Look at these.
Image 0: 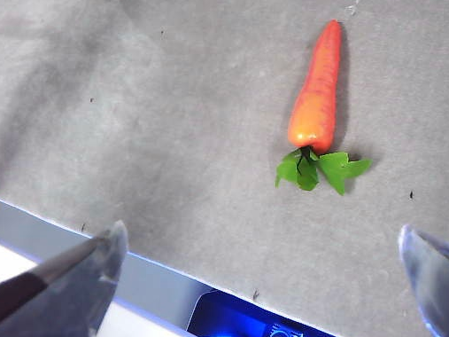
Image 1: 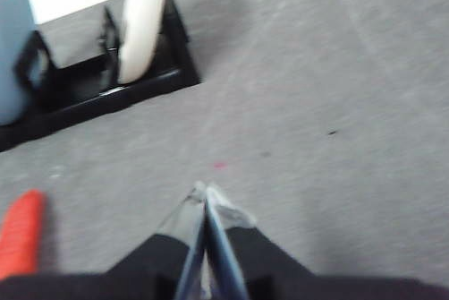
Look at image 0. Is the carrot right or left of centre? Right
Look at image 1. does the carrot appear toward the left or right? Left
